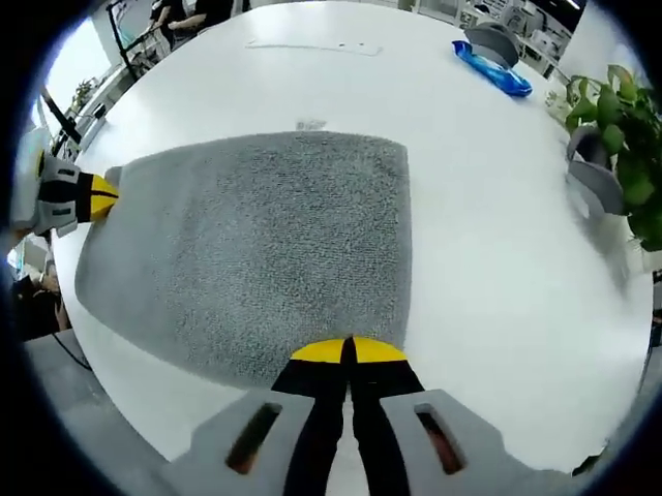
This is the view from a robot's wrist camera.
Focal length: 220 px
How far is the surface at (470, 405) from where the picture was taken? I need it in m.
It's 0.105 metres away.

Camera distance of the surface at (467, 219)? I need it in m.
Around 0.150 metres.

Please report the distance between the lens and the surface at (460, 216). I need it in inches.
I'd estimate 5.9 inches.

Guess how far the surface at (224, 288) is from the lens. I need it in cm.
I'd estimate 11.0 centimetres.

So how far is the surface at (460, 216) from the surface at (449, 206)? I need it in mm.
Close to 12 millimetres.

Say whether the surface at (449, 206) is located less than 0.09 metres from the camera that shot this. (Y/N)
N

